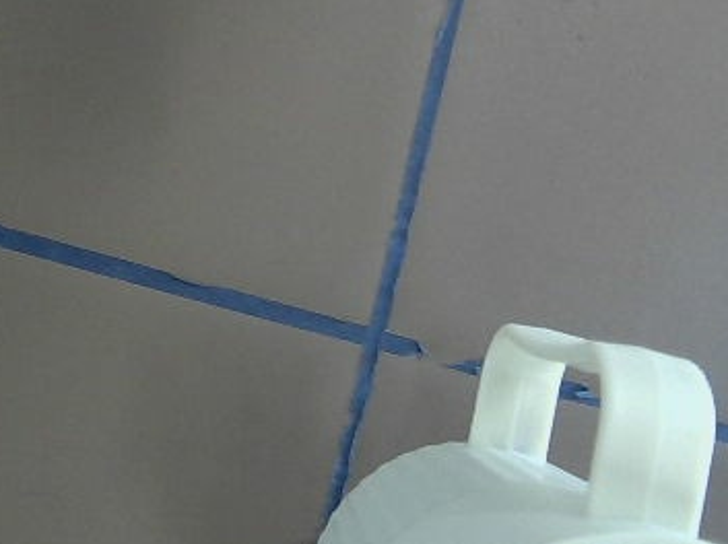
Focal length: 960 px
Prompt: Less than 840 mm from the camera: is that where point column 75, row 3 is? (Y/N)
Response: Y

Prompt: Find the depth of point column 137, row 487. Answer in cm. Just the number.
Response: 46.1

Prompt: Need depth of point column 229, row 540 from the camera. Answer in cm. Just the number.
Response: 47.4

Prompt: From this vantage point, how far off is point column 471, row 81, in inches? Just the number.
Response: 20.1

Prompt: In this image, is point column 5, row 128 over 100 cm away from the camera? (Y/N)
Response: N

